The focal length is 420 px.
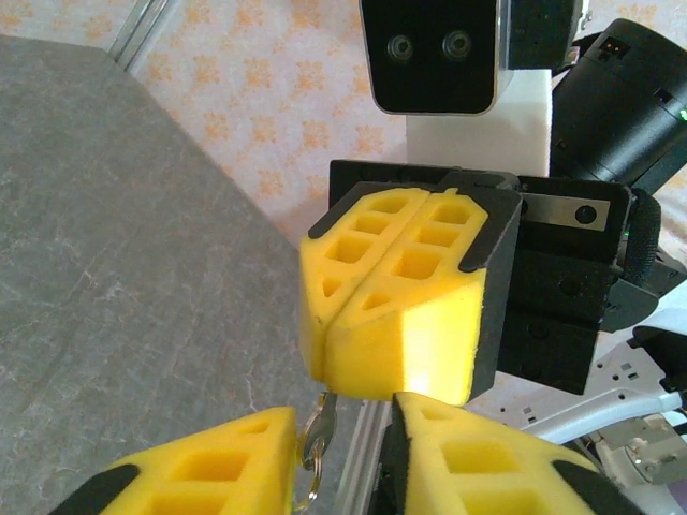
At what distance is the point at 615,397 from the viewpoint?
1.315 feet

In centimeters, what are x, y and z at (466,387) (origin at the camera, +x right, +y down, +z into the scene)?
(3.1, 3.1, 10.0)

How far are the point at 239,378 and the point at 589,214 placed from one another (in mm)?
424

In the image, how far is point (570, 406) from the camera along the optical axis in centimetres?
42.1

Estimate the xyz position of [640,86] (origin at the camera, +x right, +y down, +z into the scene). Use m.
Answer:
(0.120, -0.068, 0.165)

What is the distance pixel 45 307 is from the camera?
1.214 feet

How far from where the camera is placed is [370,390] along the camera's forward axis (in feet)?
0.299

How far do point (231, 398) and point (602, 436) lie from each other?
1.289 metres

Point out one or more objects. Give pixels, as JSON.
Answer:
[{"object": "key", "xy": [317, 435]}]

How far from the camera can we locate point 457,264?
96 mm

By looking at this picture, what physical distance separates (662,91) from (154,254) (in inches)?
19.24

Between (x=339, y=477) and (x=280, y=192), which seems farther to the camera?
(x=280, y=192)

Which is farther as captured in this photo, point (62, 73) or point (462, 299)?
point (62, 73)

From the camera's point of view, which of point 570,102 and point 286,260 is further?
point 286,260

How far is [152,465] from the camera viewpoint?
6.5cm

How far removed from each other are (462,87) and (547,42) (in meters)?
0.026

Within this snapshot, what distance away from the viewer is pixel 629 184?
0.192 m

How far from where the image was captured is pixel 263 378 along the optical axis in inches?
19.93
